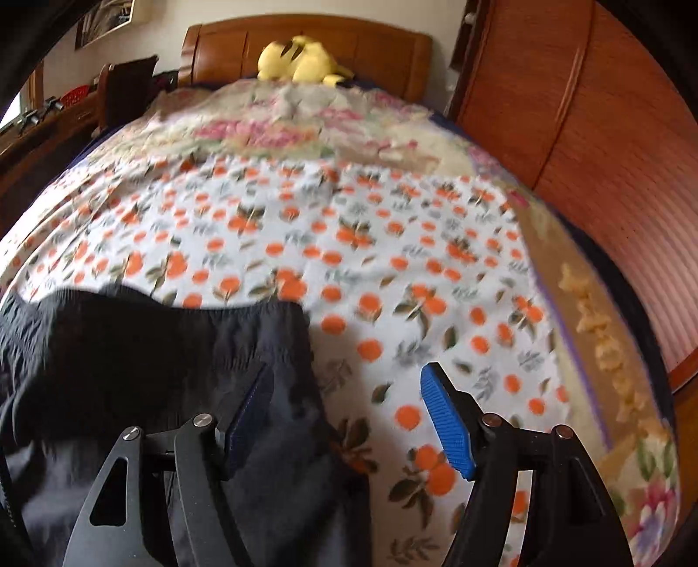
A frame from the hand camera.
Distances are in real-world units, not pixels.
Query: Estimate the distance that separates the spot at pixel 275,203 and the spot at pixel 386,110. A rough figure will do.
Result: 90 centimetres.
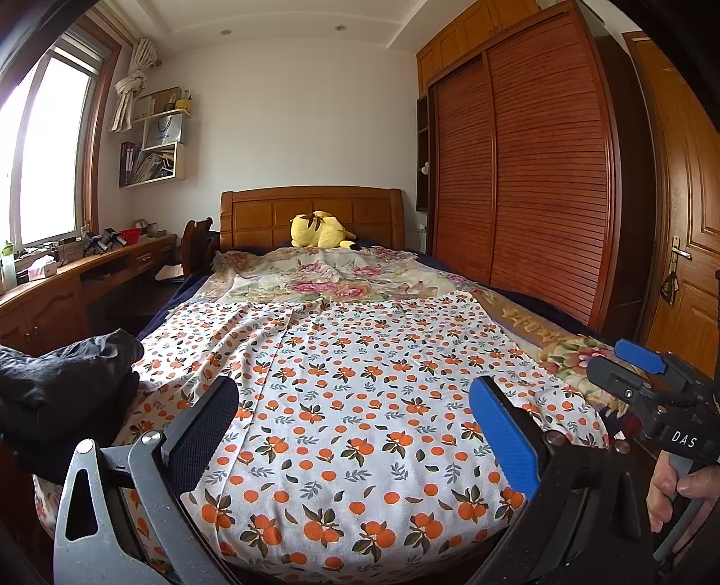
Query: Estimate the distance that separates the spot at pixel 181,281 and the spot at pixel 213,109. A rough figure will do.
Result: 144 centimetres.
